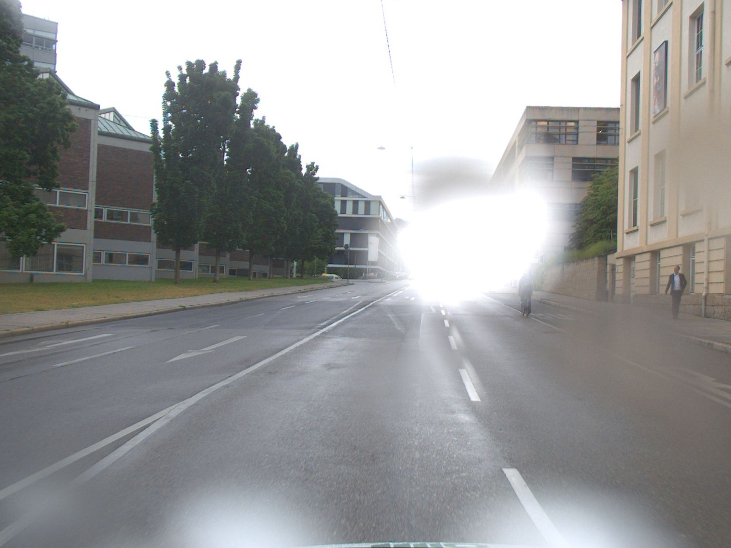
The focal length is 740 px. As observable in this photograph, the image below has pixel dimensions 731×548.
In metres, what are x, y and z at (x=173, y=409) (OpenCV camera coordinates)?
(-2.10, 1.41, 8.16)

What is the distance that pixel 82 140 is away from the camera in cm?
4304

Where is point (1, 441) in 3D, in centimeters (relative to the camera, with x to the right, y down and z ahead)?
(-329, 144, 680)

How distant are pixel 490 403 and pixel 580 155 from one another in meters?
69.9

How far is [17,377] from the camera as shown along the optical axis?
10849 mm

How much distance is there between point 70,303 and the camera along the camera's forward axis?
25687 millimetres

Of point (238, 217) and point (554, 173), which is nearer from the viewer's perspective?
point (238, 217)

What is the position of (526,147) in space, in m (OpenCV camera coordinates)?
(16.41, -12.36, 74.90)

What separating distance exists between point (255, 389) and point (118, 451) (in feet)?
11.0

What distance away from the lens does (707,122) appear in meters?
28.2

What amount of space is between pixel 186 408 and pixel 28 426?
157cm

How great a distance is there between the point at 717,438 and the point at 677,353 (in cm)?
893

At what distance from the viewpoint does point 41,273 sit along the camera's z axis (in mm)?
41603

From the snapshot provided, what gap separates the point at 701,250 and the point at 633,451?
24248mm

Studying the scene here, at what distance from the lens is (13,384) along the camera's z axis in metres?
10.1

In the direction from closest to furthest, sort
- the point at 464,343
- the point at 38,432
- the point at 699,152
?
the point at 38,432, the point at 464,343, the point at 699,152

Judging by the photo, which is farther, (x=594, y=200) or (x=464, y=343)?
(x=594, y=200)

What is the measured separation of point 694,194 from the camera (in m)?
30.2

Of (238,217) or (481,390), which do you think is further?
(238,217)

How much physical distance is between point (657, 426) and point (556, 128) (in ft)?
234

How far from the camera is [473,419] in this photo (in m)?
7.75

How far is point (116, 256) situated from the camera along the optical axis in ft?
176

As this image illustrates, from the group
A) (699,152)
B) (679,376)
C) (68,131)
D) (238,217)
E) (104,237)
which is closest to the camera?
(679,376)
